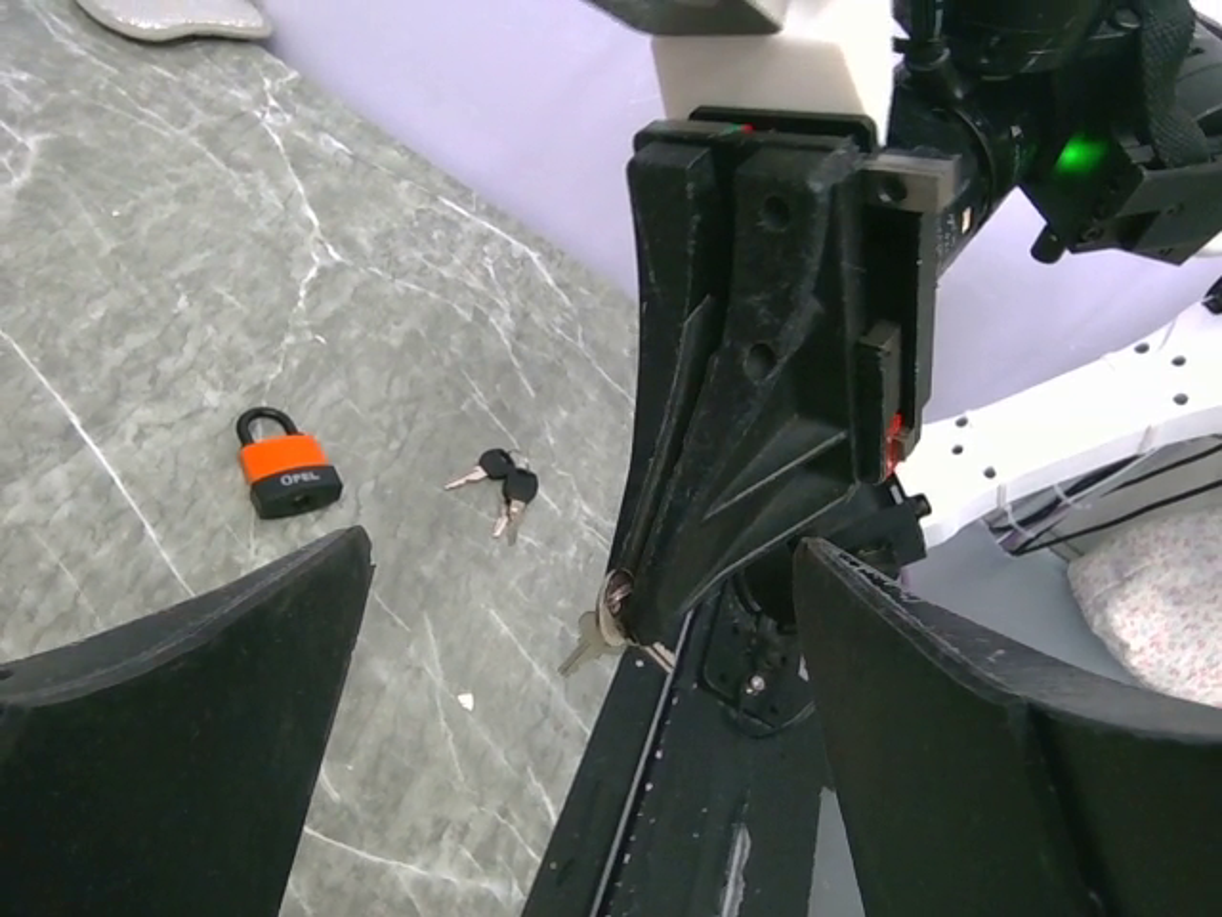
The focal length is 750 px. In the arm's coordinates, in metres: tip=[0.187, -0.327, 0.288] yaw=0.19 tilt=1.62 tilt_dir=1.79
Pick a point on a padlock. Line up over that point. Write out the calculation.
Padlock: pixel (291, 476)
Spot straight below the gripper: (322, 875)
Offset right in the picture ≈ -0.072 m
Offset up in the picture ≈ 0.182 m
Picture right, in the arm's axes = (cos(yaw), sin(yaw)) = (cos(0.19), sin(0.19)) = (0.982, 0.189)
Picture up, in the arm's axes = (-sin(yaw), cos(yaw)) = (-0.189, 0.982)
Move = offset right * picture right + offset up * picture up = -0.072 * (0.982, 0.189) + 0.182 * (-0.189, 0.982) = (-0.105, 0.165) m
Goal = tip + move = (0.187, -0.327) + (-0.105, 0.165) = (0.082, -0.162) m
Length of the move = sqrt((-0.105)^2 + 0.165^2) = 0.196 m
Lined up already (within 0.02 m)? 0.196 >= 0.02, so no
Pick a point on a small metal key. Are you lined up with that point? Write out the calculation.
Small metal key: pixel (592, 644)
Spot straight below the gripper: (322, 875)
Offset right in the picture ≈ 0.028 m
Offset up in the picture ≈ 0.013 m
Picture right, in the arm's axes = (cos(yaw), sin(yaw)) = (cos(0.19), sin(0.19)) = (0.982, 0.189)
Picture up, in the arm's axes = (-sin(yaw), cos(yaw)) = (-0.189, 0.982)
Move = offset right * picture right + offset up * picture up = 0.028 * (0.982, 0.189) + 0.013 * (-0.189, 0.982) = (0.025, 0.018) m
Goal = tip + move = (0.187, -0.327) + (0.025, 0.018) = (0.212, -0.309) m
Length of the move = sqrt(0.025^2 + 0.018^2) = 0.031 m
Lined up (within 0.02 m)? 0.031 >= 0.02, so no
